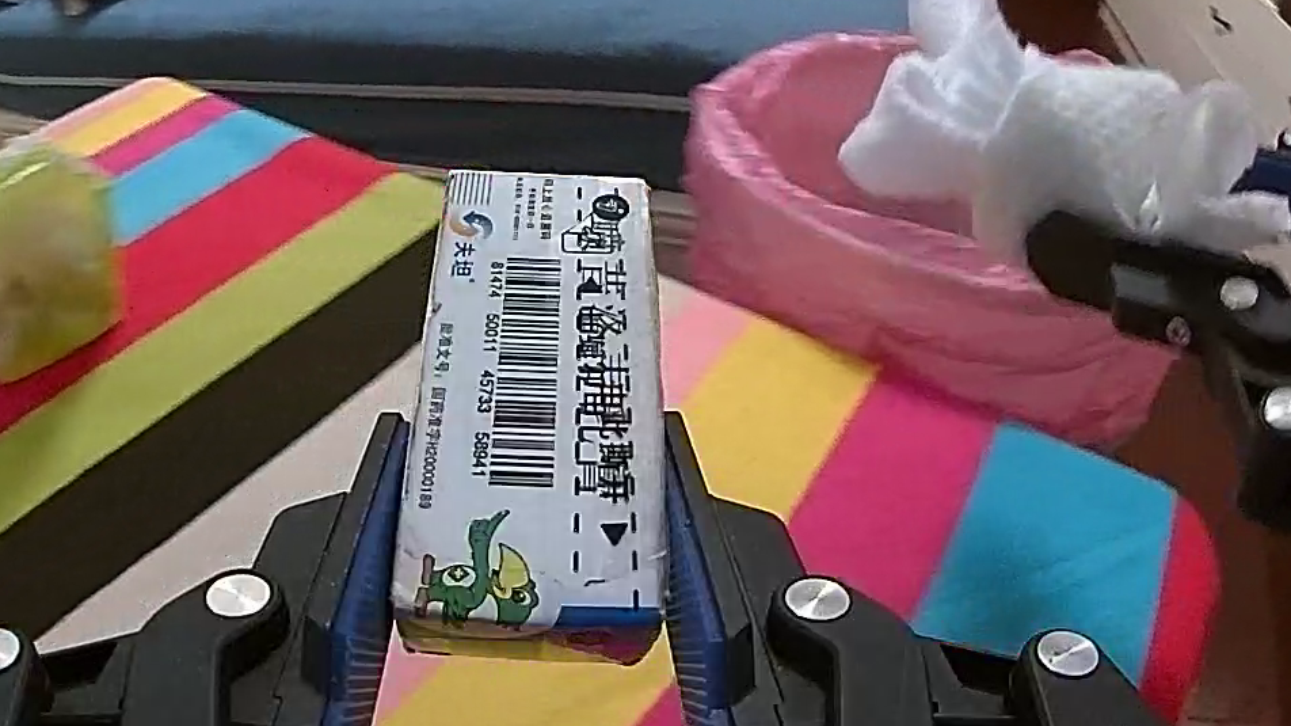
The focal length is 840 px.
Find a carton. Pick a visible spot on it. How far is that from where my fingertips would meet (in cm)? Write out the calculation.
Where the fingertips would meet: pixel (533, 458), depth ≈ 13.1 cm
Carton: pixel (530, 413), depth ≈ 10.9 cm
Forward = object depth − fingertip depth = 10.9 − 13.1 = -2.2 cm
Right of the fingertips ≈ 0.0 cm
Down from the fingertips ≈ -1.2 cm
Straight-line distance = √(forward² + right² + down²) = √((-2.2)² + 0.0² + (-1.2)²) = 2.5 cm
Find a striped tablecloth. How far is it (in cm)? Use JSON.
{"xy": [1005, 535], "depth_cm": 19.0}
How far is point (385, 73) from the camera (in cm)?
93.6
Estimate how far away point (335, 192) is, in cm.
35.9
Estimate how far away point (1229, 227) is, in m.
0.108
